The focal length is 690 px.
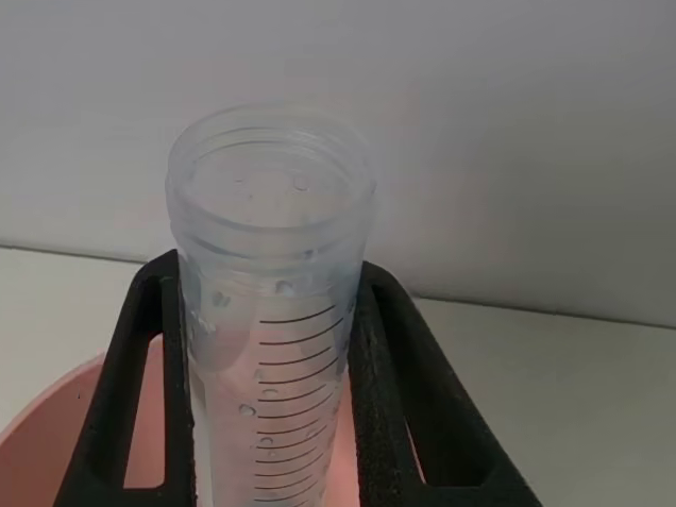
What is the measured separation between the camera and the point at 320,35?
0.195m

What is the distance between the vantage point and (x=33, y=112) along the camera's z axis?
22.8 cm

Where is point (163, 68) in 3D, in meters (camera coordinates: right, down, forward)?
(-0.054, -0.057, 0.209)

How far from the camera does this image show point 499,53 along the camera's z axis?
19.6 cm

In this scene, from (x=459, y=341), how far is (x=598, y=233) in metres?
0.067

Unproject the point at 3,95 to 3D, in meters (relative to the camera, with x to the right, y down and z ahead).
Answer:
(-0.114, -0.055, 0.222)

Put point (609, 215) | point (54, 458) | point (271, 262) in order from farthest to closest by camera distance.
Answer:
point (609, 215), point (54, 458), point (271, 262)

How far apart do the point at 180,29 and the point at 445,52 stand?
0.243 ft

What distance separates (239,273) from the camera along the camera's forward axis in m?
0.105

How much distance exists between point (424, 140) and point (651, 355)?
0.447ft

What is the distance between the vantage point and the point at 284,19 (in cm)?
19.2

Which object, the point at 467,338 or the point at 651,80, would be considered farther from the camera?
the point at 467,338

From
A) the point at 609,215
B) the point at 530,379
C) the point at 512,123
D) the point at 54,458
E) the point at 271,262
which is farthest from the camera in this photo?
the point at 530,379

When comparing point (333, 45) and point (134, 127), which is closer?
point (333, 45)

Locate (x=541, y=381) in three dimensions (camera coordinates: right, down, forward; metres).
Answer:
(0.077, 0.050, 0.281)

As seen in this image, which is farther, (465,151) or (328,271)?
(465,151)

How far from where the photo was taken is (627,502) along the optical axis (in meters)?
0.257

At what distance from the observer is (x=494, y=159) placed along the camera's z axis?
9.05 inches

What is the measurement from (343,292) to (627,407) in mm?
201

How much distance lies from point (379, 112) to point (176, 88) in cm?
6.3

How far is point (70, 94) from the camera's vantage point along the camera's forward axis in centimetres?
22.0

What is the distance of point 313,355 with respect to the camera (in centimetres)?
11.7

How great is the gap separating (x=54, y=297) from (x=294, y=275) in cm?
22.1
